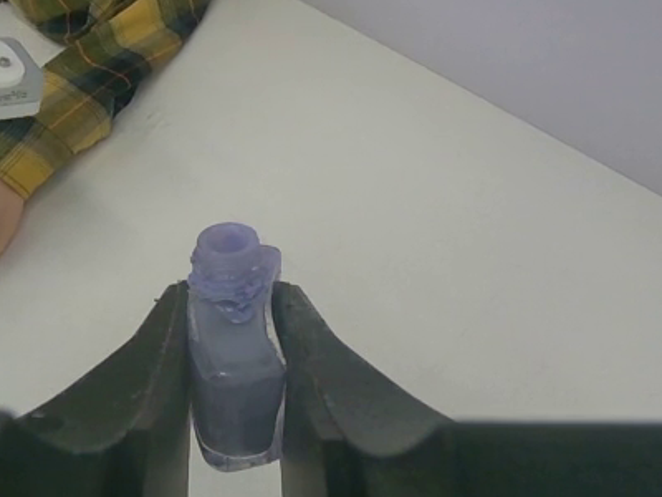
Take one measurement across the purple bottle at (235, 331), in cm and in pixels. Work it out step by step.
True size: about 4.7 cm
Edges: (231, 222), (242, 469)
Apparent size = sqrt((242 - 231)^2 + (469 - 222)^2) = 247 px
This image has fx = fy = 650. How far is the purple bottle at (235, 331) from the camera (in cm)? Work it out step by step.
Depth = focal length * true size / apparent size = 650 * 4.7 / 247 = 12.4 cm
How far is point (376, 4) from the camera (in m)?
0.61
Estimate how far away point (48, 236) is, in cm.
50.7
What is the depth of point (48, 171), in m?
0.52
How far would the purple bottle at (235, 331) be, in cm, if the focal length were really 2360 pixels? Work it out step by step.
Depth = focal length * true size / apparent size = 2360 * 4.7 / 247 = 44.9 cm
